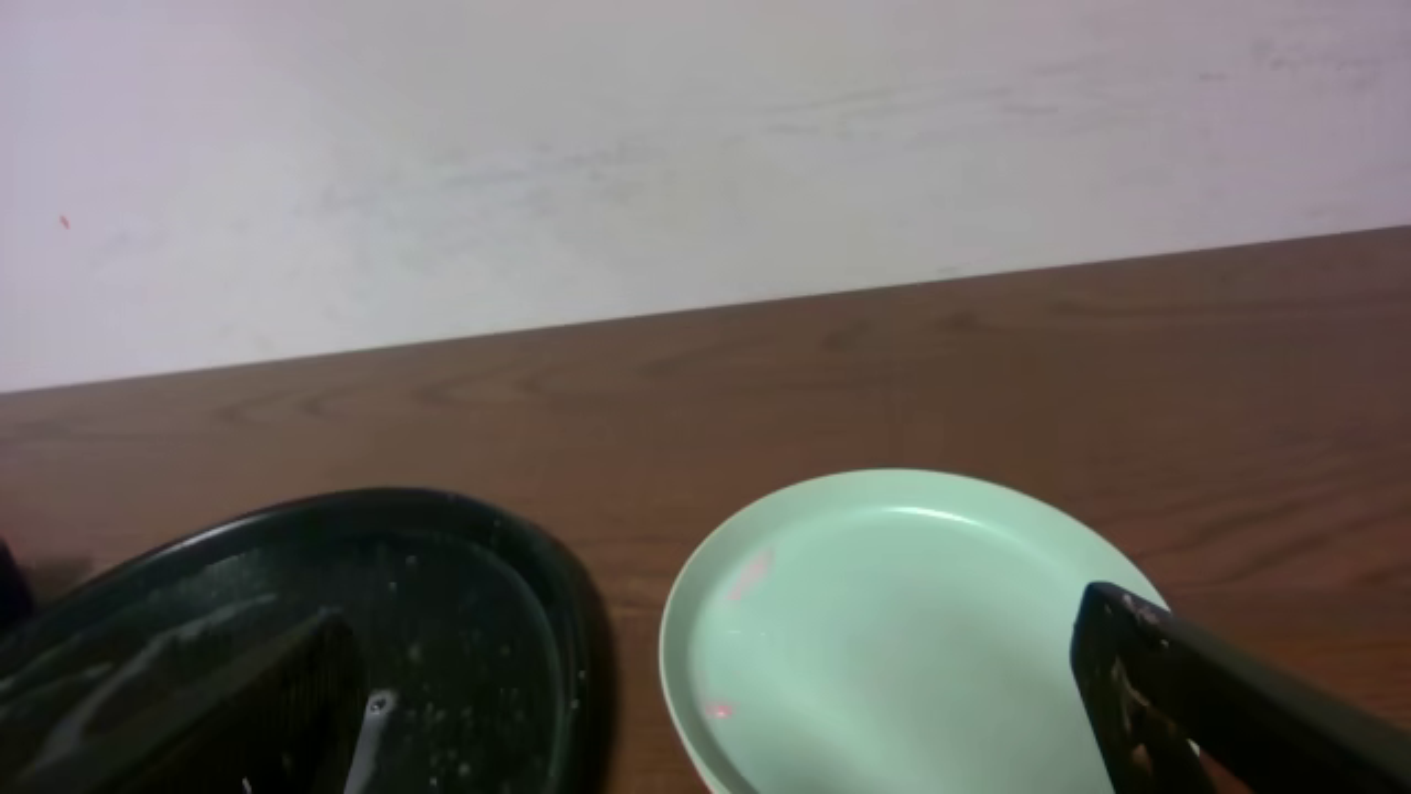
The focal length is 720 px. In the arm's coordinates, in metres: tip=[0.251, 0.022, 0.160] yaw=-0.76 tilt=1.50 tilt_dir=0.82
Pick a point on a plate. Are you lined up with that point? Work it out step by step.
Plate: pixel (869, 616)
Spot straight below the gripper: below the image
Error right in the image ≈ 0.042 m
Error up in the image ≈ 0.152 m
Image right, in the arm's axes = (cos(yaw), sin(yaw)) = (cos(-0.76), sin(-0.76)) = (0.725, -0.689)
Image up, in the arm's axes = (-sin(yaw), cos(yaw)) = (0.689, 0.725)
Move = error right × image right + error up × image up = 0.042 × (0.725, -0.689) + 0.152 × (0.689, 0.725) = (0.135, 0.081) m
New position = tip + move = (0.251, 0.022) + (0.135, 0.081) = (0.386, 0.103) m
Length of the move = √(0.135² + 0.081²) = 0.157 m
Lined up (within 0.02 m)? 0.157 ≥ 0.02, so no
